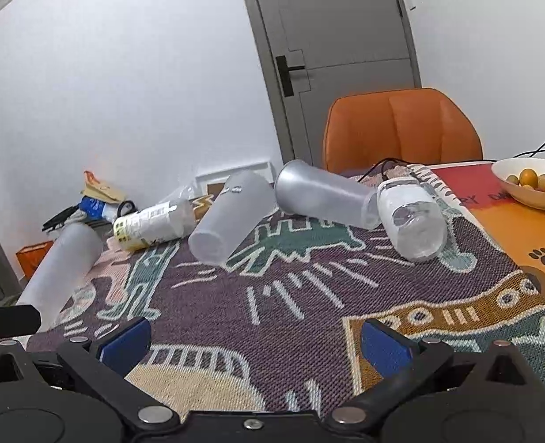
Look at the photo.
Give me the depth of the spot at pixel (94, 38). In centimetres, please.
165 cm
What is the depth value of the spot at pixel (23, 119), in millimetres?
1829 mm
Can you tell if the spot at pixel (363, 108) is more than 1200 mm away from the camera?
nope
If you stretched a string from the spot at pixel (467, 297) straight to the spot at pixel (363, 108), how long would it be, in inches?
30 in
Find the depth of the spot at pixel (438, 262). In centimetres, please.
33 cm
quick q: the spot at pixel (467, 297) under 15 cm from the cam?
nope
